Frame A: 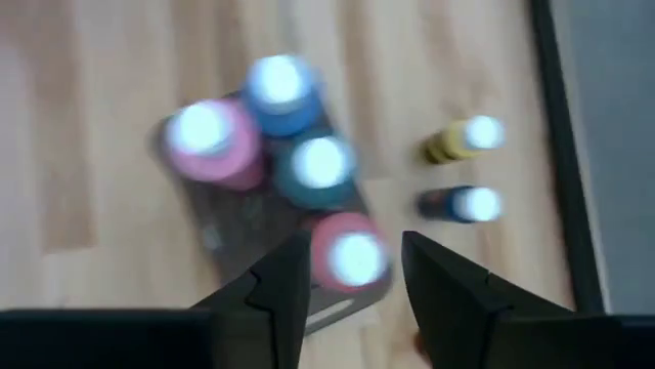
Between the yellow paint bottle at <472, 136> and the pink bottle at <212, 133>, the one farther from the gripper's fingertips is the yellow paint bottle.
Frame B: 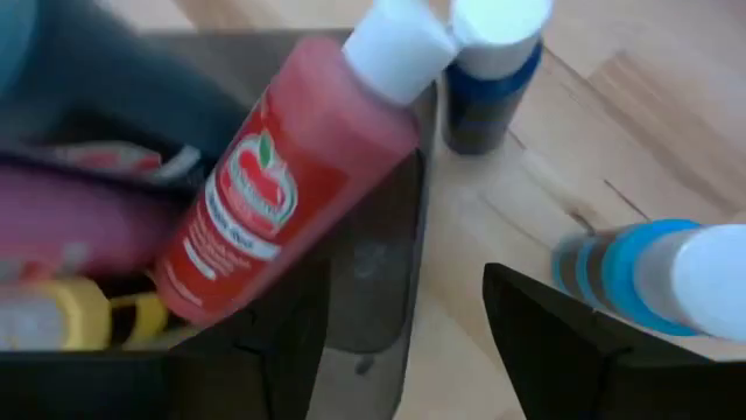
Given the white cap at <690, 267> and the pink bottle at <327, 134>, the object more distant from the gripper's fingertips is the white cap.
